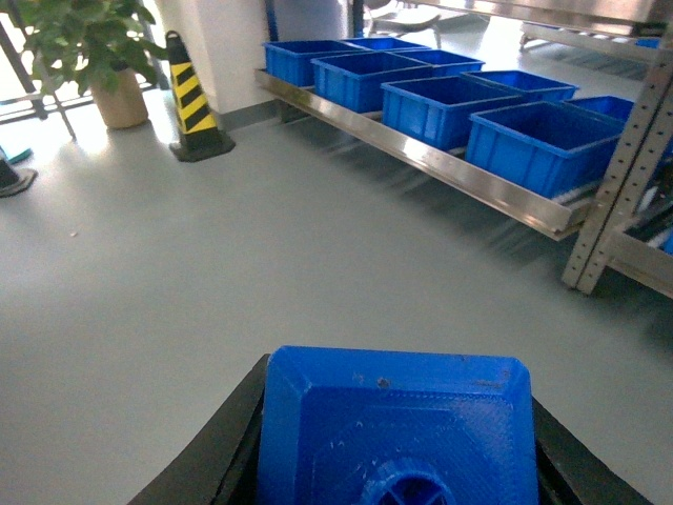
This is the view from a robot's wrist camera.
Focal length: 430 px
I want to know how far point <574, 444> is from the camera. Around 7.2 centimetres
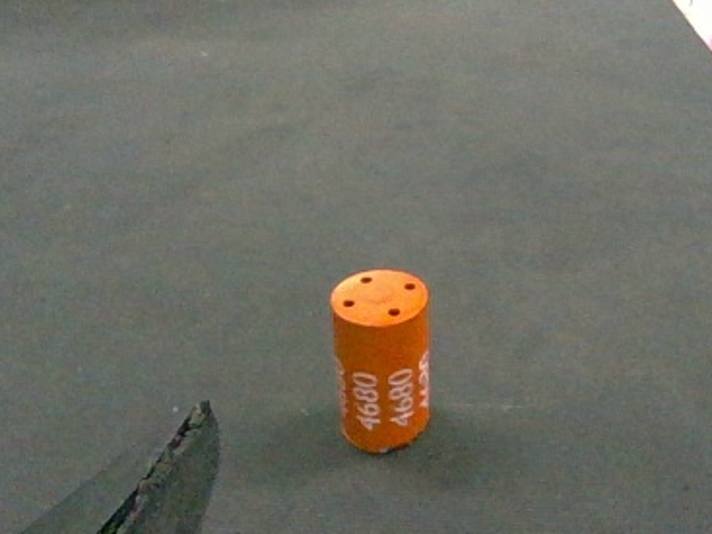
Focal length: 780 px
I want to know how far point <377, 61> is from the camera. Around 94.8 centimetres
